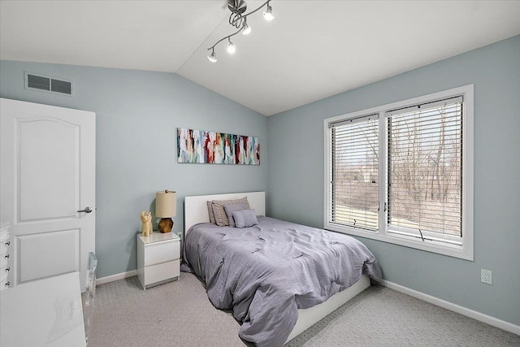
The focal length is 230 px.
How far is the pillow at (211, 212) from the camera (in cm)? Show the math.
Edges: (209, 200), (212, 224)
Actual span ≈ 35.8 cm
Apparent span = √((212 - 209)² + (224 - 200)²) = 24 px
Distance from the camera = focal length × actual span / apparent span = 230 × 35.8 / 24 = 343.1 cm
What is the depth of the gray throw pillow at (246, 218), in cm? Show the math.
Edges: (234, 220), (256, 216)
Actual span ≈ 32.9 cm
Apparent span = √((256 - 234)² + (220 - 216)²) = 22 px
Distance from the camera = focal length × actual span / apparent span = 230 × 32.9 / 22 = 344.0 cm
